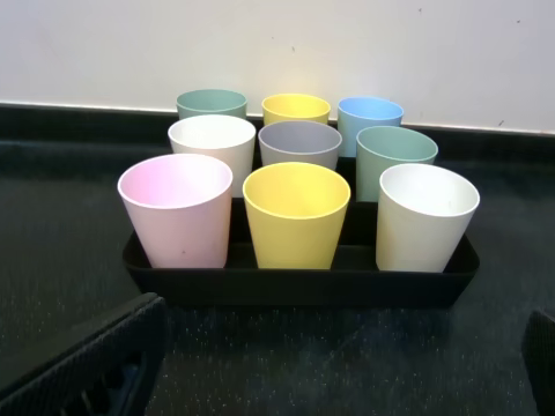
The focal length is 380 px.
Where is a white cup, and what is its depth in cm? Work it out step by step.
Pixel: (430, 198)
Endpoints: (425, 271), (430, 166)
Size in pixels = √((430 − 425)² + (271 − 166)²) = 105 px
Physical size ≈ 8.4 cm
Depth = focal length × physical size ÷ size in pixels = 380 × 8.4 ÷ 105 = 30.4 cm
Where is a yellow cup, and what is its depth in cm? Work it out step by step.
Pixel: (296, 192)
Endpoints: (296, 162), (296, 268)
Size in pixels = 268 − 162 = 106 px
Physical size ≈ 8.1 cm
Depth = focal length × physical size ÷ size in pixels = 380 × 8.1 ÷ 106 = 29.0 cm
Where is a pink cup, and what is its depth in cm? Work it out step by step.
Pixel: (176, 185)
Endpoints: (175, 154), (175, 267)
Size in pixels = 267 − 154 = 113 px
Physical size ≈ 8.3 cm
Depth = focal length × physical size ÷ size in pixels = 380 × 8.3 ÷ 113 = 27.9 cm
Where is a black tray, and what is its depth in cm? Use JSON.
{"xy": [350, 284], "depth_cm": 26.7}
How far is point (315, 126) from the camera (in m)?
0.352
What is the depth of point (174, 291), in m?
0.263
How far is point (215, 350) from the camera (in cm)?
24.7
